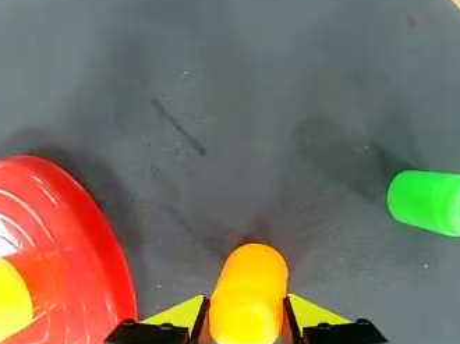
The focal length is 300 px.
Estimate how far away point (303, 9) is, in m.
0.135
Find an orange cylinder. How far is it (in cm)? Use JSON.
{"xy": [248, 298], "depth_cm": 9.5}
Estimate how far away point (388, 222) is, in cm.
14.2
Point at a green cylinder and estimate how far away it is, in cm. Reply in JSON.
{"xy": [439, 204], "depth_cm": 9.6}
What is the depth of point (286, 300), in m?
0.102
